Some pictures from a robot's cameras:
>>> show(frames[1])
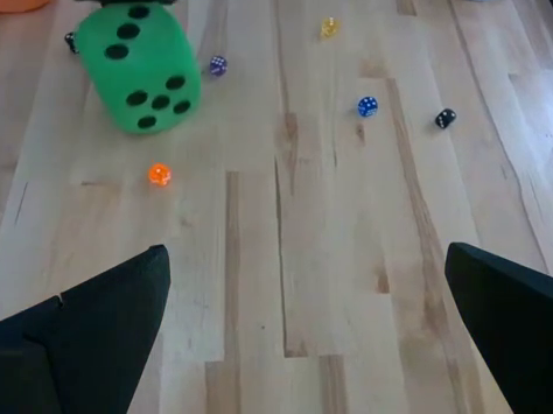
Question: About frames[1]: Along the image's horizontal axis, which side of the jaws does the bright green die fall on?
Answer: left

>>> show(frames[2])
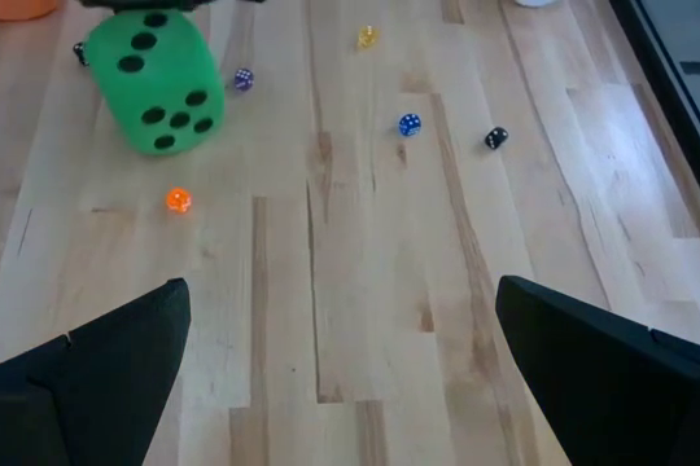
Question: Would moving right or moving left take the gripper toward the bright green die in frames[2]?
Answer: left

